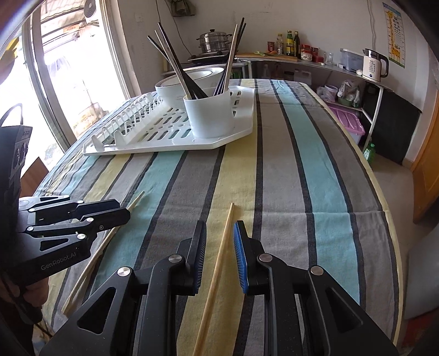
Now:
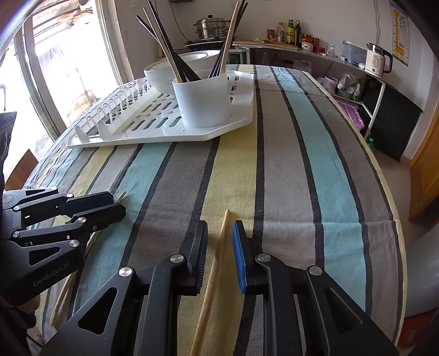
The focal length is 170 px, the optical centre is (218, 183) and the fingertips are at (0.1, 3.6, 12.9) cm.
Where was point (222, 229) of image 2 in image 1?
[228, 218]
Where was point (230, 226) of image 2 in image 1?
[234, 216]
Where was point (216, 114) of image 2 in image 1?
[222, 126]
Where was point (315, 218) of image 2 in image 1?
[307, 209]
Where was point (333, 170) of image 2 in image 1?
[324, 170]
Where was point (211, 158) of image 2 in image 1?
[218, 163]
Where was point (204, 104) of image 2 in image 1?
[211, 118]
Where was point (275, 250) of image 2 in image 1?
[272, 235]
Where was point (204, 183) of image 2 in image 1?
[213, 183]
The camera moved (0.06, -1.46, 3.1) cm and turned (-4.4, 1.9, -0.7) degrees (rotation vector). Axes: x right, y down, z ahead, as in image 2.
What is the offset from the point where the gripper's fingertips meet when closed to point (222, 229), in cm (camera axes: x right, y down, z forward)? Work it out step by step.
Same point in image 1: (228, 218)
Lens distortion: small
Without the rotation = (228, 218) rotated by (4.4, -1.9, 0.7) degrees = (222, 205)
Parallax in y = 205 - 229 = -24 px
Pixels from centre = 205 - 183 = 22 px
Depth = (focal length * move down - pixels from centre * move ahead) / parallax = (170 * (-1.46) - 22 * 3.1) / (-24) = (-248.2 - 68.2) / (-24) = -316.4 / (-24) = 13.2 cm
Right of the camera = (x - centre x) * depth / focal length = (222 - 218) * 13.2 / 170 = 0.3 cm
Down from the camera = (y - centre y) * depth / focal length = (229 - 183) * 13.2 / 170 = 3.6 cm
From the fingertips = (right, down, depth) - fingertips = (0.3, 3.6, 13.2) - (0.1, 3.6, 12.9) = (0.2, 0.0, 0.3) cm
Would closing now pinch that exact spot? yes
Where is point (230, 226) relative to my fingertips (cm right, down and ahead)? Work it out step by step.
Same point in image 1: (234, 216)
Lens distortion: small
Without the rotation = (234, 216) rotated by (4.4, -1.9, 0.7) degrees = (228, 203)
Parallax in y = 203 - 226 = -23 px
Pixels from centre = 203 - 183 = 20 px
Depth = (focal length * move down - pixels from centre * move ahead) / parallax = (170 * (-1.46) - 20 * 3.1) / (-23) = (-248.2 - 62) / (-23) = -310.2 / (-23) = 13.5 cm
Right of the camera = (x - centre x) * depth / focal length = (230 - 218) * 13.5 / 170 = 1.0 cm
Down from the camera = (y - centre y) * depth / focal length = (226 - 183) * 13.5 / 170 = 3.4 cm
From the fingertips = (right, down, depth) - fingertips = (1.0, 3.4, 13.5) - (0.1, 3.6, 12.9) = (0.9, -0.2, 0.6) cm
Would closing now pinch that exact spot? maybe
